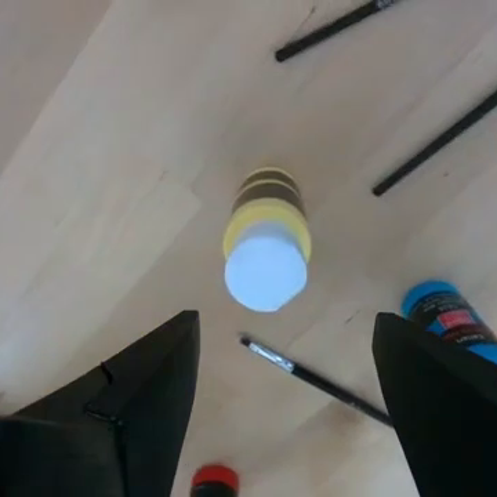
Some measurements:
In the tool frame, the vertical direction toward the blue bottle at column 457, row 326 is down.
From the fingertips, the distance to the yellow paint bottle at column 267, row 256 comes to 37 mm.
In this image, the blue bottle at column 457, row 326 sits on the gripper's right.
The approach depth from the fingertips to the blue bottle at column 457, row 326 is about 85 mm.
